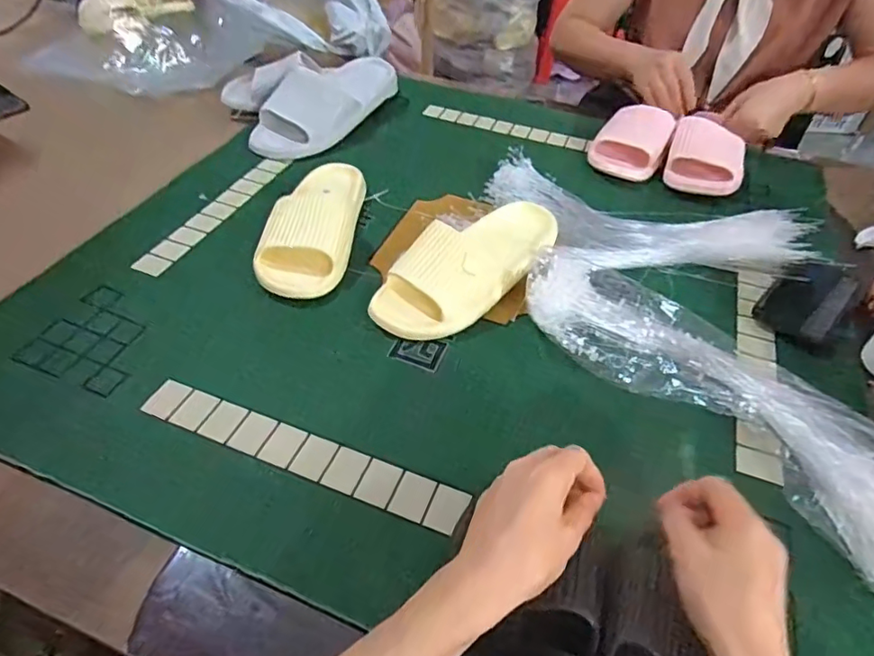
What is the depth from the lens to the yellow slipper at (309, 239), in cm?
68.6
